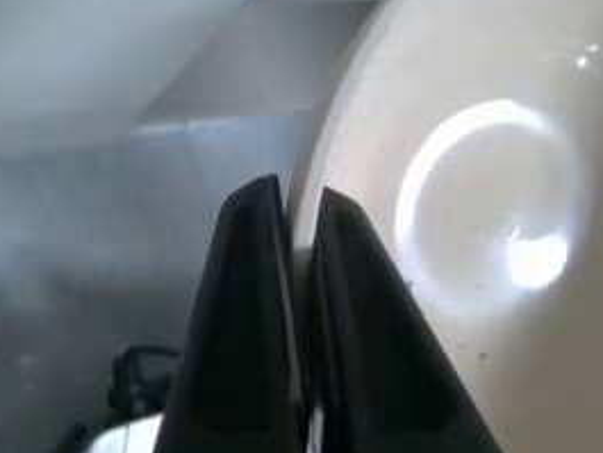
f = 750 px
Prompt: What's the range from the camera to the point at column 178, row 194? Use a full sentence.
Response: Relative to the camera, the point at column 178, row 194 sits at a depth of 0.848 m.

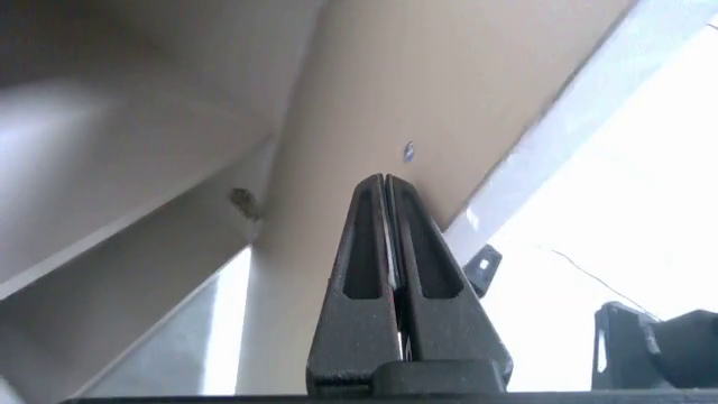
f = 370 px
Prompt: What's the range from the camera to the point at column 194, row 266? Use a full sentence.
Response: Relative to the camera, the point at column 194, row 266 sits at a depth of 0.624 m.

